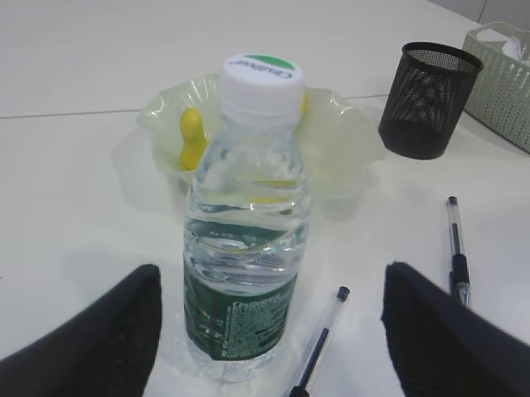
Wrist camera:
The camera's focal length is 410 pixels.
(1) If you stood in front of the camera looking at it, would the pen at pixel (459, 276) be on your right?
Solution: no
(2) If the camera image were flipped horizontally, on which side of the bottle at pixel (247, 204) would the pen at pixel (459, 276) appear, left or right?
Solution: left
